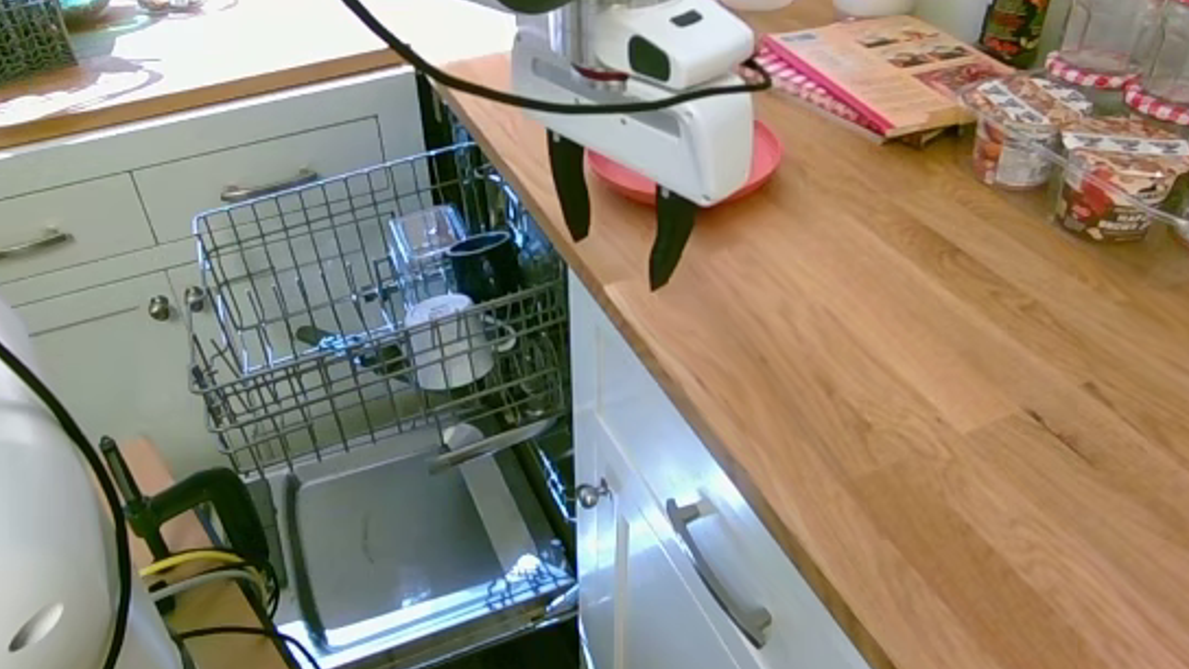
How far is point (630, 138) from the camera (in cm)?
55.4
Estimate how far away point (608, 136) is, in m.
0.571
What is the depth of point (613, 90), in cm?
55.3
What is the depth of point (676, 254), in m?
0.599
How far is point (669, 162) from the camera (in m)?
0.533
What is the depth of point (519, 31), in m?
0.607
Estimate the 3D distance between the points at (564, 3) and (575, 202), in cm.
23.4
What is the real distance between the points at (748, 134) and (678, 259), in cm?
12.5
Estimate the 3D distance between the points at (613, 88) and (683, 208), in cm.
9.3
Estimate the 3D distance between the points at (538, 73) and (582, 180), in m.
0.090
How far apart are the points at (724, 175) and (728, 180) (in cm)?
0.6
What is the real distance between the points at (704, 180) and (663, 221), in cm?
6.8
